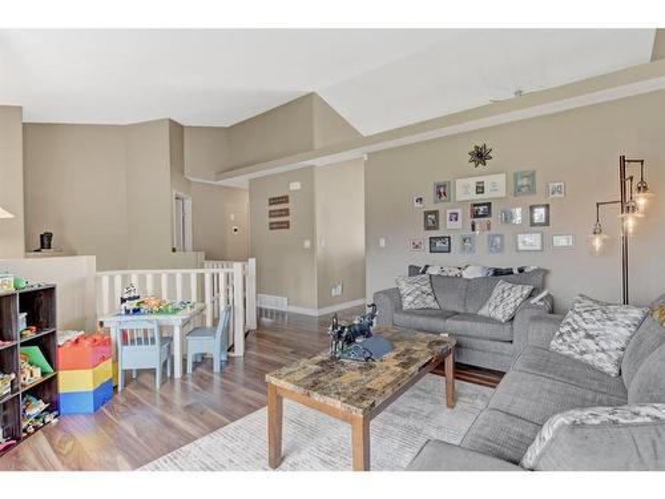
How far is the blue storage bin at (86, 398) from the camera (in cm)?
236.1
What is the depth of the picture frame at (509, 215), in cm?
375.8
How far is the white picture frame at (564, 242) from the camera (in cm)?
346.3
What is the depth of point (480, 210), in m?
3.953
